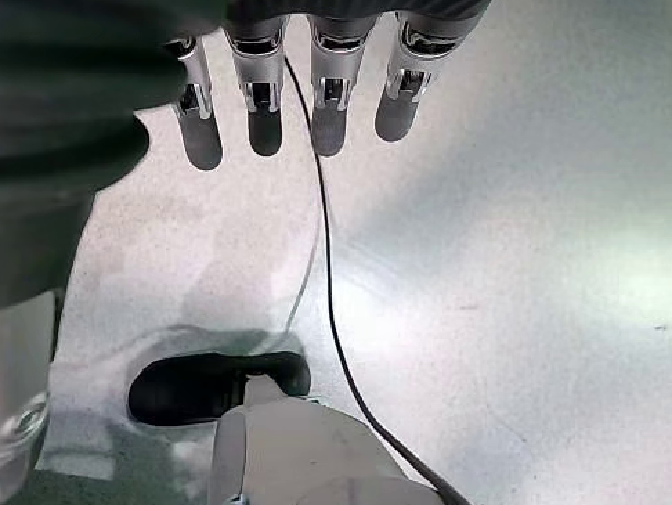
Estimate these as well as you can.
**Question:** What's the z-distance of the spot at pixel (581, 354) from the camera? Answer in a sentence.
**Answer:** From the viewpoint of this photo, the spot at pixel (581, 354) is 61.0 cm away.

**Question:** what depth is the spot at pixel (643, 406) at
Answer in a sentence.
**Answer:** The z-distance from the camera to the spot at pixel (643, 406) is 62.6 cm.

**Question:** Is the spot at pixel (465, 147) less than 100 cm away from where the picture was taken?
**Answer:** Yep

**Question:** Looking at this photo, what's the depth of the spot at pixel (28, 447)? Answer in a sentence.
**Answer:** In camera coordinates, the spot at pixel (28, 447) has a depth of 7.6 cm.

**Question:** Which object has the greater depth, the spot at pixel (273, 345) or the spot at pixel (638, 43)? Answer in a sentence.
**Answer:** As for the spot at pixel (273, 345) and the spot at pixel (638, 43), the farther away is the spot at pixel (638, 43).

**Question:** Estimate the camera's range to the spot at pixel (447, 28). Answer in a sentence.
**Answer:** From where the picture was taken, the spot at pixel (447, 28) is about 10.1 cm away.

